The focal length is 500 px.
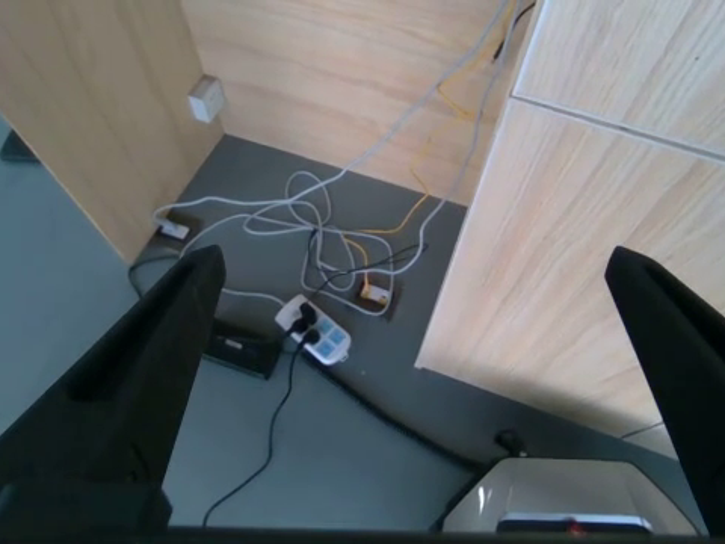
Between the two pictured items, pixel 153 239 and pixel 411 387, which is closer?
pixel 411 387

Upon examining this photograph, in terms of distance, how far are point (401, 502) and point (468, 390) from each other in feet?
0.860

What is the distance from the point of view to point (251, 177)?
1.274 m

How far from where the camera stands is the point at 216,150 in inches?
51.50

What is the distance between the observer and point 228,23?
41.37 inches

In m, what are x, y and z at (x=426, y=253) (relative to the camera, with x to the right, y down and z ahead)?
(0.157, -0.046, 1.190)

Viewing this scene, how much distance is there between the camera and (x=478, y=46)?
0.881 metres

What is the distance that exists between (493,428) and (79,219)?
41.30 inches

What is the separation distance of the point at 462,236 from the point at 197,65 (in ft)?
2.790

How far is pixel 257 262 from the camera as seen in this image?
1.173 m

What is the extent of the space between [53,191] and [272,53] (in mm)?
637

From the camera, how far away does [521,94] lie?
412 mm

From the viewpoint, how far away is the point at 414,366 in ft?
3.529

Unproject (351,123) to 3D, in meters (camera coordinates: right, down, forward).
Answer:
(-0.022, -0.338, 1.147)

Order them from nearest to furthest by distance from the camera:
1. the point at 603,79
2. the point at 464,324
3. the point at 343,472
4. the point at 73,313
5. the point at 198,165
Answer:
the point at 603,79 → the point at 464,324 → the point at 343,472 → the point at 73,313 → the point at 198,165

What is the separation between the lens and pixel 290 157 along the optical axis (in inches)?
51.17

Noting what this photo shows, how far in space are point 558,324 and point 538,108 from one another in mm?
376

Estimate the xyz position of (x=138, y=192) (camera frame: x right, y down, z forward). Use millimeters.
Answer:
(-482, -172, 1116)

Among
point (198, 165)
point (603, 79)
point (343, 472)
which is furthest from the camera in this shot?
point (198, 165)

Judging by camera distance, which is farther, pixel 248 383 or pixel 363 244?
pixel 363 244

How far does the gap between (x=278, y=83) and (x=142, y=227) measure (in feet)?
1.458

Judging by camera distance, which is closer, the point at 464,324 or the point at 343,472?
the point at 464,324

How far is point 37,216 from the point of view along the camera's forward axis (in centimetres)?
121.5
